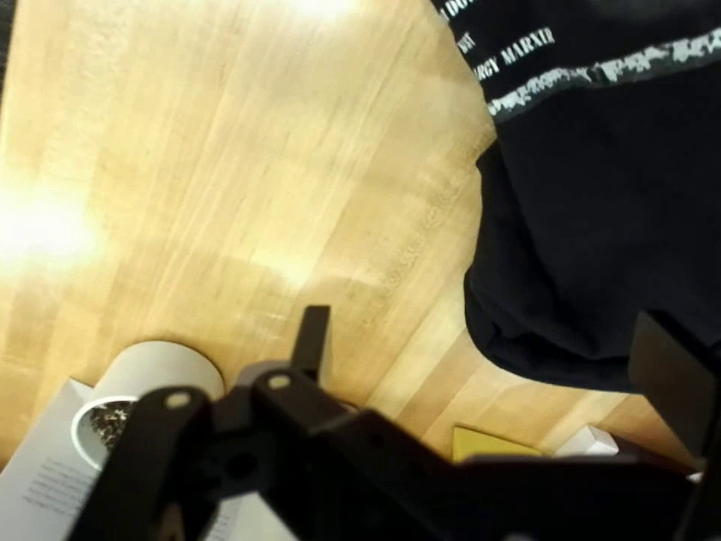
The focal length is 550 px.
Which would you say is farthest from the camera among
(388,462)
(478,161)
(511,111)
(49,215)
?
(49,215)

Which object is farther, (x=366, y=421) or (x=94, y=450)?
(x=94, y=450)

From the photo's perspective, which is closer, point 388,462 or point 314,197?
point 388,462

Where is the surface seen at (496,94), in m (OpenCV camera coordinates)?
(0.062, -0.079, 0.246)

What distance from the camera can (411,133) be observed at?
0.975 feet

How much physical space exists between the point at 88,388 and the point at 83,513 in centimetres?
36.4

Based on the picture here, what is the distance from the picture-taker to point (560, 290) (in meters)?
0.28

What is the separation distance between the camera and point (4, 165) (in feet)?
1.06

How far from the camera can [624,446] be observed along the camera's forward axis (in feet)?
1.30

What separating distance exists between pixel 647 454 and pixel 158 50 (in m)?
0.42

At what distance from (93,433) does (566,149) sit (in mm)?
335

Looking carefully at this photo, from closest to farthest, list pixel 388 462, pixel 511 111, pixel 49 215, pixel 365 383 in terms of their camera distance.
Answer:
pixel 388 462 < pixel 511 111 < pixel 49 215 < pixel 365 383

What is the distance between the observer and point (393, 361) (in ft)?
1.26

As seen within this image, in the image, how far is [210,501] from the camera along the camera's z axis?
11.2cm

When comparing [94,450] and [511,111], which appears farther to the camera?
[94,450]

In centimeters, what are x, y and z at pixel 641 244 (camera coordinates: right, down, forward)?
(13.3, -1.2, 25.4)

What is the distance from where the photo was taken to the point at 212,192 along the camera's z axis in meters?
0.32

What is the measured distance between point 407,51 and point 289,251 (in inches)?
5.35

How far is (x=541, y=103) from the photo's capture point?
241 millimetres

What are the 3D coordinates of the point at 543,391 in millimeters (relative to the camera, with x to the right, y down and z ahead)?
(131, 86, 388)

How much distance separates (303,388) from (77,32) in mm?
257

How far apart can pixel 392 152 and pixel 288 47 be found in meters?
0.07

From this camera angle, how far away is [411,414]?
41.0 cm
